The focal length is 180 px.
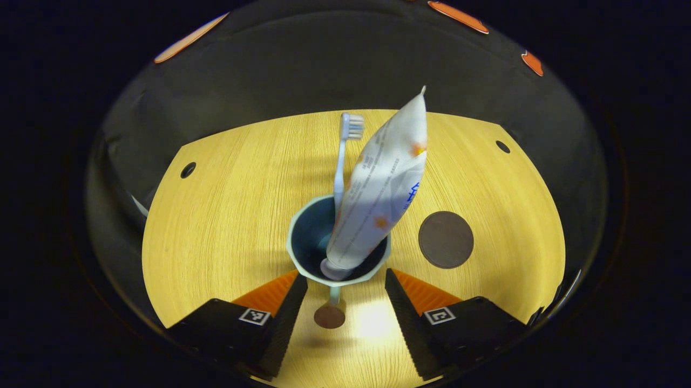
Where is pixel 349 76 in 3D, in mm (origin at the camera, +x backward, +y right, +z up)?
(-287, 8, 302)

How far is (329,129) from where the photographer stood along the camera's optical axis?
15.25 inches

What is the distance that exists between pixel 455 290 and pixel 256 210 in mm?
372

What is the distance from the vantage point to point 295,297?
0.340 ft

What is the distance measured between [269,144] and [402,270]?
1.345 ft

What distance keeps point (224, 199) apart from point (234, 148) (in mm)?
180

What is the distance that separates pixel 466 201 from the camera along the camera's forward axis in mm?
271

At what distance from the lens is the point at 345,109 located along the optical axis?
39.2 centimetres

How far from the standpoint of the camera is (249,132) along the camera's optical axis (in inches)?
15.85

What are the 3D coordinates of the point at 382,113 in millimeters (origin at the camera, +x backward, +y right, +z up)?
(-397, 98, 254)

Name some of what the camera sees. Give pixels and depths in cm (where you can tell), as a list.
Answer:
- toothpaste [377, 188]
- toothbrush [341, 161]
- dark round coaster [446, 239]: 23.8 cm
- table [216, 227]: 26.3 cm
- handle [334, 294]

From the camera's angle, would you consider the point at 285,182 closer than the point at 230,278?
No

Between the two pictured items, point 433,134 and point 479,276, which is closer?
point 479,276

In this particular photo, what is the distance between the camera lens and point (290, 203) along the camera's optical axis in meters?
0.29

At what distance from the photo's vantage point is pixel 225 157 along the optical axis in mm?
361

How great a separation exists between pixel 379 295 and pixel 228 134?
588 millimetres

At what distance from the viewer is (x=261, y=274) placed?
0.22 meters

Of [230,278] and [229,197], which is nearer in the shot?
[230,278]
